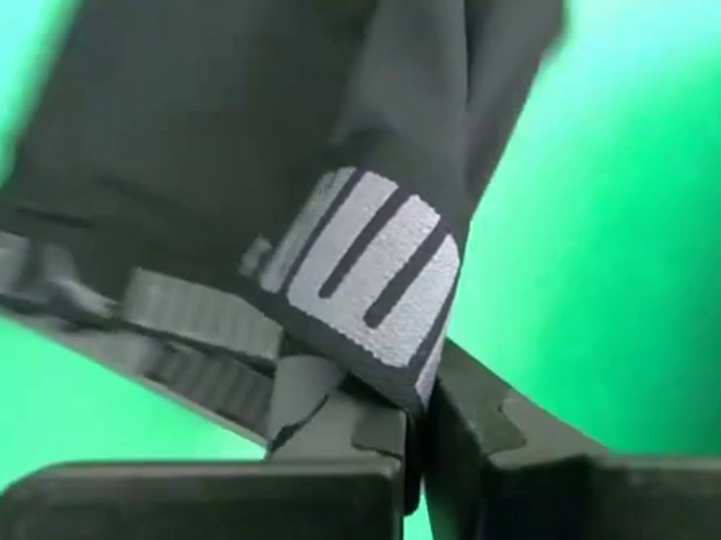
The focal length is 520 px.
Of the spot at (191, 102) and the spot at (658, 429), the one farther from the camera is the spot at (658, 429).
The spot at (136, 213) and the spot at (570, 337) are 24.3 cm apart.
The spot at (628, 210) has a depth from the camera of 32.4 cm.
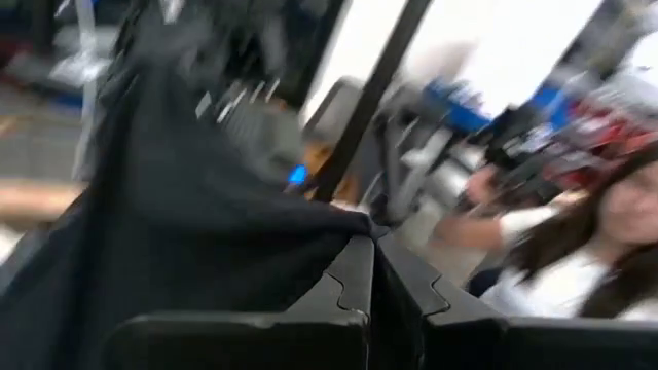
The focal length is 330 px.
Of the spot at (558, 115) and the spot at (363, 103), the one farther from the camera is the spot at (558, 115).
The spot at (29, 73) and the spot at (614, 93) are 374.6 cm apart.
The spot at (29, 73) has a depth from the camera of 78.7 cm.
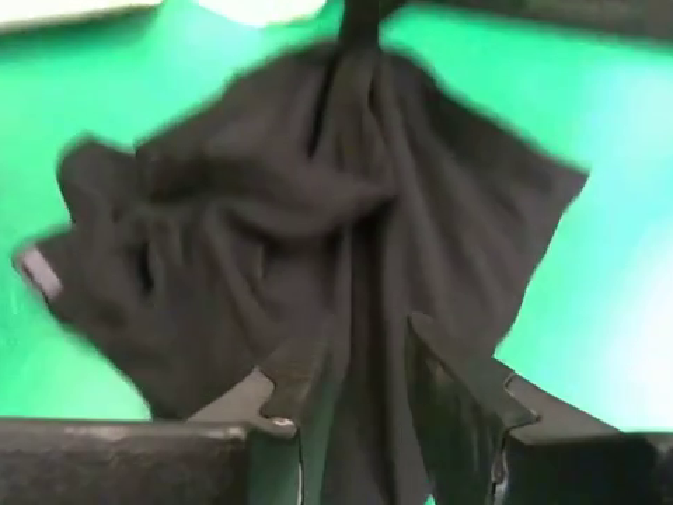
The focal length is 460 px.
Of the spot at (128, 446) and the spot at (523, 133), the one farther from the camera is the spot at (523, 133).
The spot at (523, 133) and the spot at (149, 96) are 21.4 cm apart.
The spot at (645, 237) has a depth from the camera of 22.4 cm.
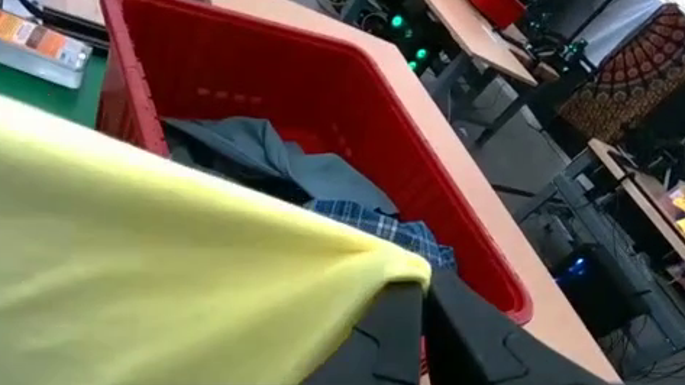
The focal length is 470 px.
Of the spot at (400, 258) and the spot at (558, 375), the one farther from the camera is the spot at (400, 258).
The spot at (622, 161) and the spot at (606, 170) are 11.9 cm apart.
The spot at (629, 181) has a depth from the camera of 277.4 cm.
